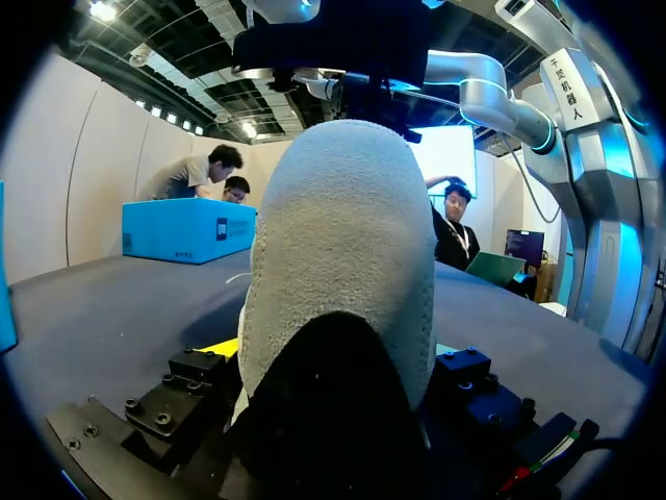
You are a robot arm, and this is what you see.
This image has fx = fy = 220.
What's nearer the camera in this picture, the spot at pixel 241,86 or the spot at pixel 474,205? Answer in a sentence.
The spot at pixel 474,205 is in front.
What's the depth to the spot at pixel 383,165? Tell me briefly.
Depth: 65 millimetres.
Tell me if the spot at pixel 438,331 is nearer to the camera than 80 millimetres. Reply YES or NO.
NO.
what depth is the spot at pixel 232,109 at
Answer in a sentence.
The spot at pixel 232,109 sits about 3925 millimetres away.
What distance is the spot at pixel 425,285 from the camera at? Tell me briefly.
61 millimetres.
